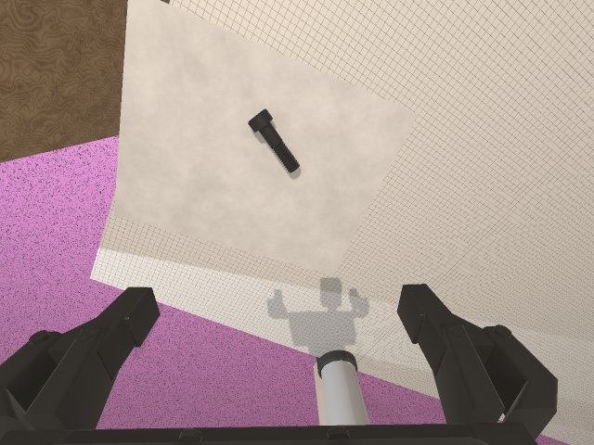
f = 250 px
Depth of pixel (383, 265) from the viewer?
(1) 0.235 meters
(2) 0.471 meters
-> (2) 0.471 meters
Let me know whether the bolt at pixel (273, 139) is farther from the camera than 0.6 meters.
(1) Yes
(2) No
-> (2) No
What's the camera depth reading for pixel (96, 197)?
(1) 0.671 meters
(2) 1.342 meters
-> (2) 1.342 meters
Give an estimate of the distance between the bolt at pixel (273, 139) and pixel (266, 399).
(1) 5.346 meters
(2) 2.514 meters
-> (2) 2.514 meters
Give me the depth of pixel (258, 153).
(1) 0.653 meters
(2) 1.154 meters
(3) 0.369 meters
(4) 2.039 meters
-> (3) 0.369 meters
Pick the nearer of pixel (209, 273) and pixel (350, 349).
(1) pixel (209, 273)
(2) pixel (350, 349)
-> (1) pixel (209, 273)
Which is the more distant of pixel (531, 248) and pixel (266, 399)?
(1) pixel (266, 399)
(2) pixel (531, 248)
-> (1) pixel (266, 399)
